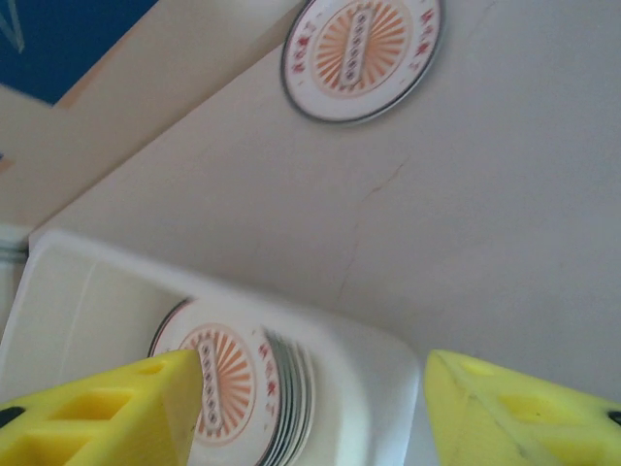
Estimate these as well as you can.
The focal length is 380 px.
* **gap fingertips the sunburst plate at x=361, y=56 (millimeters):** 371
